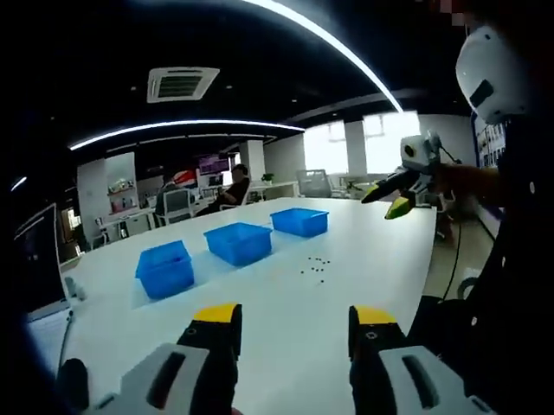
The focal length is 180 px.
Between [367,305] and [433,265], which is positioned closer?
[367,305]

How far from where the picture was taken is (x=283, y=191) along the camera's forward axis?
4.465 m

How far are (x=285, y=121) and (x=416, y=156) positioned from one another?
16.091 ft

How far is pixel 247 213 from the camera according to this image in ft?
2.965

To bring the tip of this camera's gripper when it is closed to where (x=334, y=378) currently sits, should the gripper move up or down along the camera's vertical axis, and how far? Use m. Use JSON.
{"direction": "down", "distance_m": 0.094}

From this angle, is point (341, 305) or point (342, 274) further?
point (342, 274)

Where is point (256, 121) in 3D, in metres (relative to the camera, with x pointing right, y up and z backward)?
(-0.808, 2.512, -3.922)

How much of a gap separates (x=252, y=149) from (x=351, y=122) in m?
2.927

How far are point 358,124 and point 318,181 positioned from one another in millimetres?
3102

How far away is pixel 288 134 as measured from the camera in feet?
16.275

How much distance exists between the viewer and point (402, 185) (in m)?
0.304

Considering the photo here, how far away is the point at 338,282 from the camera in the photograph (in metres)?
0.283

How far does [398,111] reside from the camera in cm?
328.4

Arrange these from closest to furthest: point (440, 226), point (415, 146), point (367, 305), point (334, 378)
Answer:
point (334, 378), point (367, 305), point (415, 146), point (440, 226)

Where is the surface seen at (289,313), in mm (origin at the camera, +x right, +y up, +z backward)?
(0, -120, -225)

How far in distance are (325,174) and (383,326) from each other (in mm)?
2586

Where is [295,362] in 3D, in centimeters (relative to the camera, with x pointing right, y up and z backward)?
(0.6, -14.1, -14.7)

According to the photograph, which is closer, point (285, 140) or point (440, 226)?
point (440, 226)

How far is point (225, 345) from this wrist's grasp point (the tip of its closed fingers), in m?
0.065

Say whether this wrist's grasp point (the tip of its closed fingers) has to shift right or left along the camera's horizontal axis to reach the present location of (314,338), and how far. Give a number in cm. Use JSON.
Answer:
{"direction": "right", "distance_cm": 3.1}

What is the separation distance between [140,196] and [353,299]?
5.205 m

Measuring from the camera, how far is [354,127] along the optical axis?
4256 mm

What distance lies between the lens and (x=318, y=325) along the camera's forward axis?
19.7 cm

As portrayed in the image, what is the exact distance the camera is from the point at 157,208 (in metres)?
2.277

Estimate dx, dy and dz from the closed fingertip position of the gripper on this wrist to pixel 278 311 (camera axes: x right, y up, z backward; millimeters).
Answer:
(-13, -70, -107)

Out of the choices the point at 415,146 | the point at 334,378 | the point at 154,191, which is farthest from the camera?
the point at 154,191

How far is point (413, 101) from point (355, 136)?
6.405ft
